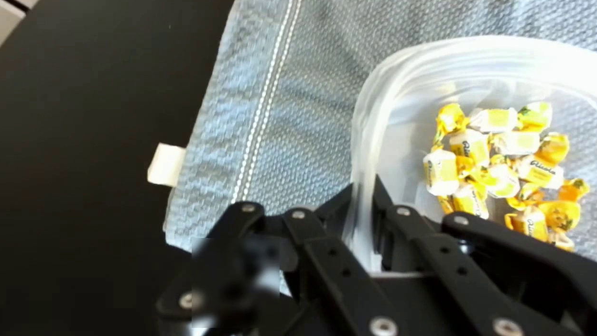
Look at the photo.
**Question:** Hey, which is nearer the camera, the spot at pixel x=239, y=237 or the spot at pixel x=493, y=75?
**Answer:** the spot at pixel x=239, y=237

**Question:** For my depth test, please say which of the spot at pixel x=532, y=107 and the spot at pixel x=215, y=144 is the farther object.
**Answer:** the spot at pixel x=215, y=144

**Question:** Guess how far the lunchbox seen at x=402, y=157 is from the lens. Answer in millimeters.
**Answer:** approximately 218 millimetres

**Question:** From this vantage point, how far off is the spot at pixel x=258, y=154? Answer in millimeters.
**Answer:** approximately 295 millimetres

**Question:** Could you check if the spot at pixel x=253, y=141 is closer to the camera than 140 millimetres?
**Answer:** no

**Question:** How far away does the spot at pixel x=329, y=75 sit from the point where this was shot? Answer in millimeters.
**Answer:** approximately 288 millimetres

